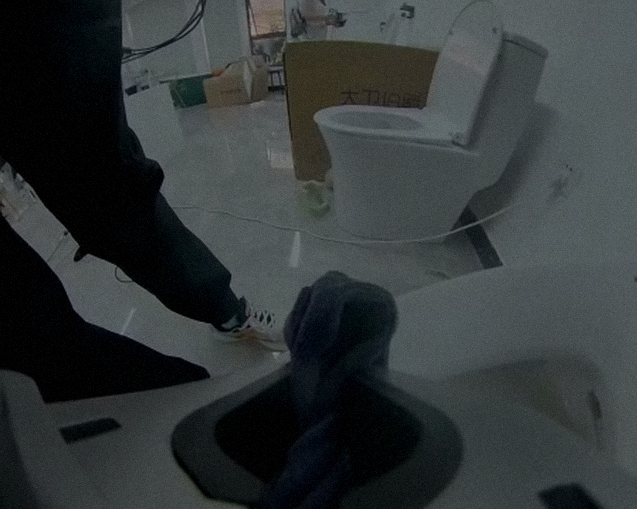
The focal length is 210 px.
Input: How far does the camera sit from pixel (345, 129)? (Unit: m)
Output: 0.513
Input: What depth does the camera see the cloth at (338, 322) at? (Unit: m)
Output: 0.088
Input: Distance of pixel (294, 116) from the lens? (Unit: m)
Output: 0.850
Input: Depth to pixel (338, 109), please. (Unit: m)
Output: 0.675
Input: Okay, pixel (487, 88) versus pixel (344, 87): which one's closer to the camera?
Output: pixel (487, 88)
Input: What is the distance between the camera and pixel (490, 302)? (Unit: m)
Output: 0.135
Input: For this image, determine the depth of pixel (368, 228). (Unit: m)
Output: 0.764
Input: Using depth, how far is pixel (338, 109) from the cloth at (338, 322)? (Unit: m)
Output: 0.801
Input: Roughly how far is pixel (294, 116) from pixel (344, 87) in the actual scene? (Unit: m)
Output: 0.247
